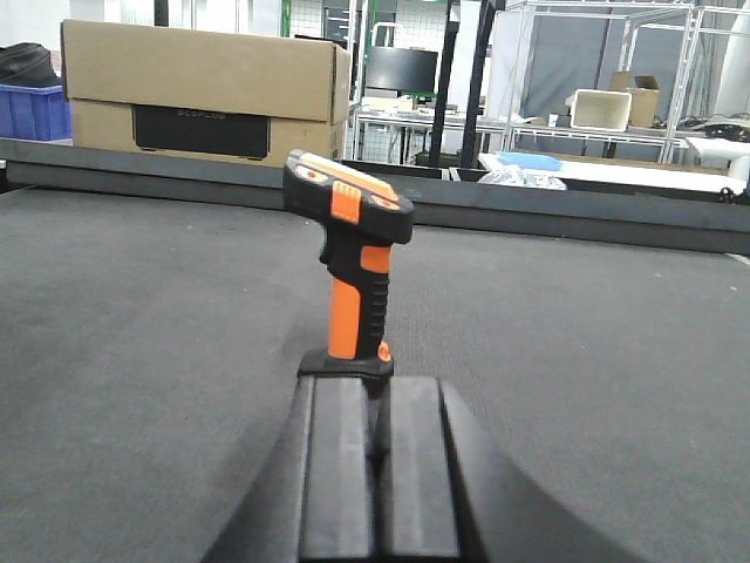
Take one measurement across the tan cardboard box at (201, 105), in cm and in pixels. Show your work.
Physical span ≈ 21.1 cm
Endpoints: (197, 156), (208, 32)
Span in pixels = √((208 - 197)² + (156 - 32)²) = 124 px
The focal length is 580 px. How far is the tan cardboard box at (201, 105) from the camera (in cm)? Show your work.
Depth = focal length × physical span / span in pixels = 580 × 21.1 / 124 = 98.7 cm
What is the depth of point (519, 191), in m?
0.994
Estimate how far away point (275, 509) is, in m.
0.078
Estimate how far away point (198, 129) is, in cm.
104.0
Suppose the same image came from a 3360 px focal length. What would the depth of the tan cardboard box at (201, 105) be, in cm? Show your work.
Depth = focal length × physical span / span in pixels = 3360 × 21.1 / 124 = 571.7 cm
